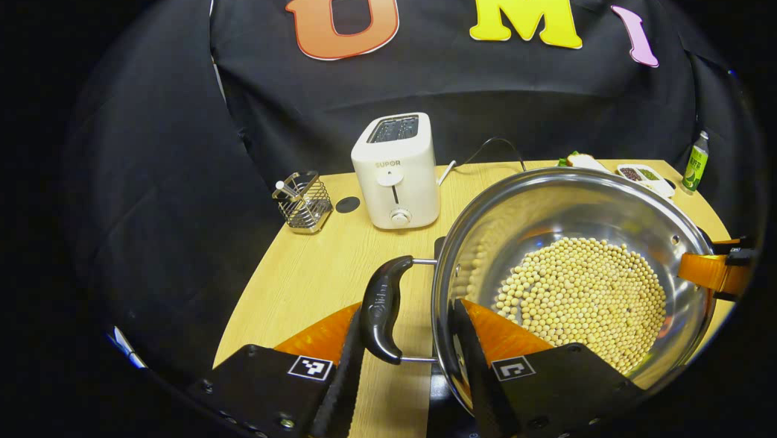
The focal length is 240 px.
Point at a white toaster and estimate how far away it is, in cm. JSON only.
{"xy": [393, 152], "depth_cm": 30.7}
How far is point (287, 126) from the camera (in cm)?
55.5
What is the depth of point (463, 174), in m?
0.53
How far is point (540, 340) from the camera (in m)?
0.08
